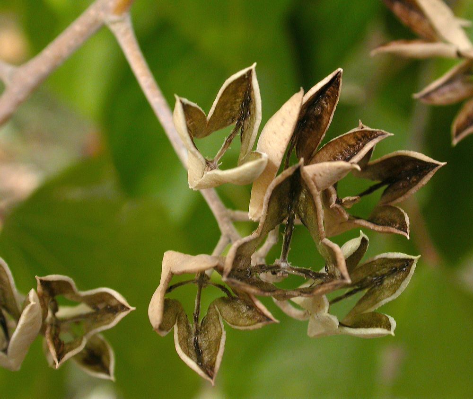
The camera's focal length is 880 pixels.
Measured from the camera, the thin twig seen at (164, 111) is seventeen centimetres away.
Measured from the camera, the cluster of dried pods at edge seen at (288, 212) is fourteen centimetres away.
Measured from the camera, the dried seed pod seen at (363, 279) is fourteen centimetres away.
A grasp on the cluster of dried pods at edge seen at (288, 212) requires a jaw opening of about five centimetres.
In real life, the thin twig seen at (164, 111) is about five centimetres long.
